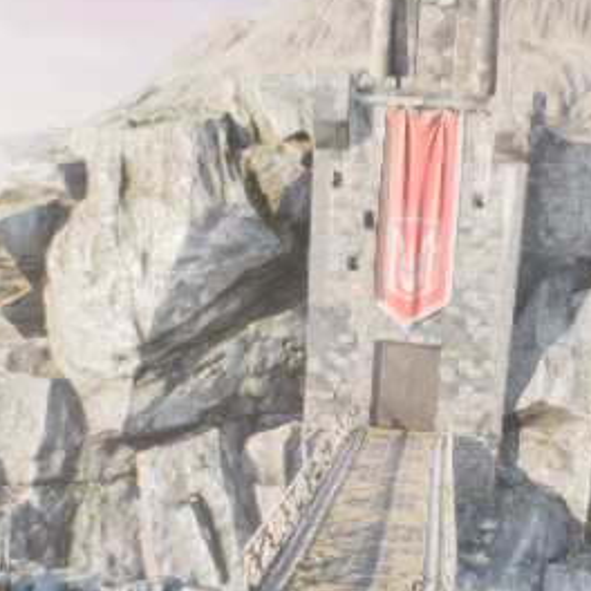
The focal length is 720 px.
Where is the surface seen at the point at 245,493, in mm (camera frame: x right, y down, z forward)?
(-2272, 9113, 32641)

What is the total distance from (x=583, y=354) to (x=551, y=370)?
5.18ft

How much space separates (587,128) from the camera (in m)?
33.0

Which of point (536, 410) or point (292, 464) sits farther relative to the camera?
point (292, 464)

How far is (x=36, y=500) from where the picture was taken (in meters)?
32.6

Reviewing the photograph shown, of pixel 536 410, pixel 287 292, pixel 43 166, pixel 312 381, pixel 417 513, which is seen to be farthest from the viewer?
pixel 43 166

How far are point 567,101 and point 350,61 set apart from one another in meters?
26.0

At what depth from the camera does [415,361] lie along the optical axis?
32.0 metres

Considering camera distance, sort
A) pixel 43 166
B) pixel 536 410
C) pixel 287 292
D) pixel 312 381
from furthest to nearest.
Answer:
pixel 43 166 > pixel 287 292 > pixel 312 381 > pixel 536 410

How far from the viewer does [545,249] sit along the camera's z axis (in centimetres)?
3340

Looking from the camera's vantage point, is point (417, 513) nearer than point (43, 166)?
Yes

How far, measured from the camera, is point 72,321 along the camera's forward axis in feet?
117

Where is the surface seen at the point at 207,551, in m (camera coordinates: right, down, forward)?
(-3.84, 11.16, 30.74)

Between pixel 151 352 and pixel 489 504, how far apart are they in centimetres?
1661

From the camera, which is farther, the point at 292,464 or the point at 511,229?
the point at 292,464

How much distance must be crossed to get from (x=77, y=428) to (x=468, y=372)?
60.2ft

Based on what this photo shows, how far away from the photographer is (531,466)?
3043cm

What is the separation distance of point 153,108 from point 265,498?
20.9 meters

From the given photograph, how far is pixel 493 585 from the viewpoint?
26666 millimetres

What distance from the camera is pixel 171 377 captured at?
34.0 meters

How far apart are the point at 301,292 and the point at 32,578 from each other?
2113 cm

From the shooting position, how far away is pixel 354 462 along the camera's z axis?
26.0 m

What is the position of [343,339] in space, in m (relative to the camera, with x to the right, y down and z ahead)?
(2.25, 2.03, 32.34)
